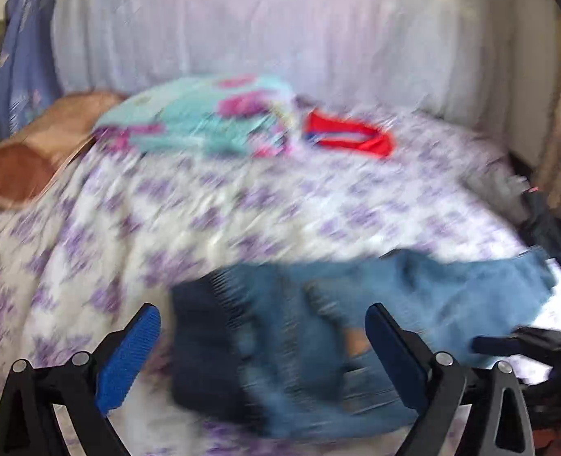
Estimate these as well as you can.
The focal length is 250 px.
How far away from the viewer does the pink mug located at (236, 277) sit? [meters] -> There isn't a pink mug in this view.
